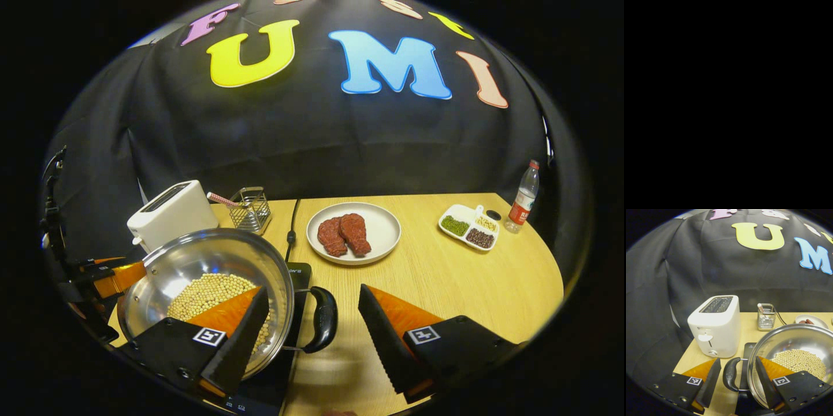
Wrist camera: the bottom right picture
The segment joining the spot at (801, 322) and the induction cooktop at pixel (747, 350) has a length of 0.374 m.
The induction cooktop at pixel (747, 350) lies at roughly 0.268 m from the camera.
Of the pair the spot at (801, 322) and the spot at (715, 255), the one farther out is the spot at (715, 255).
